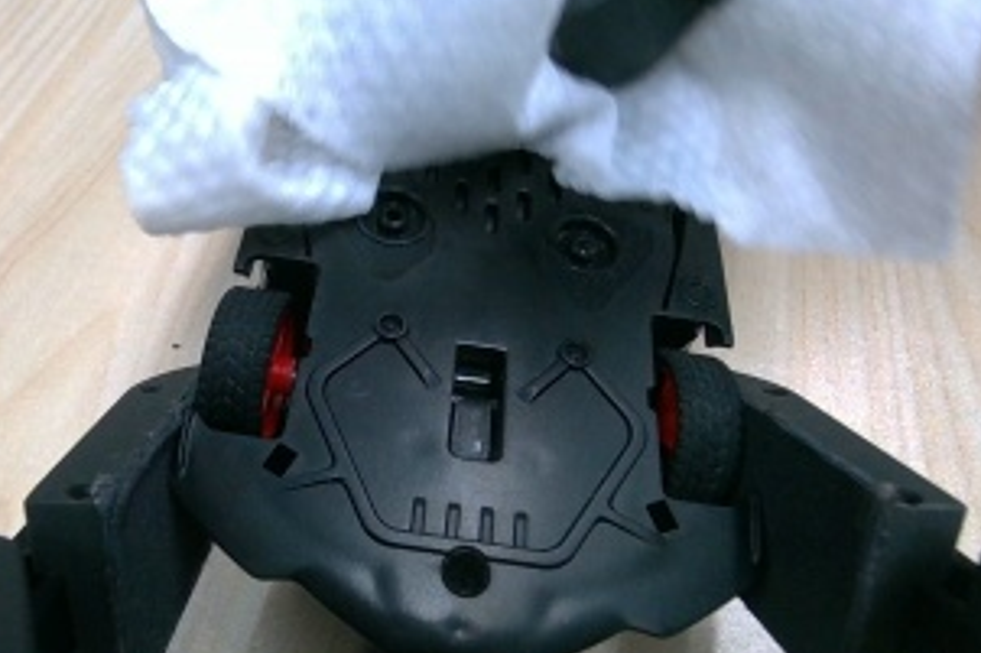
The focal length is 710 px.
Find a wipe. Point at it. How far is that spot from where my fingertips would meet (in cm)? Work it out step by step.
Where the fingertips would meet: at (450, 411), depth ≈ 11.4 cm
Wipe: at (349, 79), depth ≈ 8.9 cm
Ahead = object depth - fingertip depth = 8.9 - 11.4 = -2.5 cm
Right of the fingertips ≈ -1.5 cm
Down from the fingertips ≈ -4.3 cm
Straight-line distance = sqrt(ahead^2 + right^2 + down^2) = sqrt((-2.5)^2 + (-1.5)^2 + (-4.3)^2) = 5.2 cm
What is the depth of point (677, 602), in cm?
7.1
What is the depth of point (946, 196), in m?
0.089
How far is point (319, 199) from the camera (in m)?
0.084
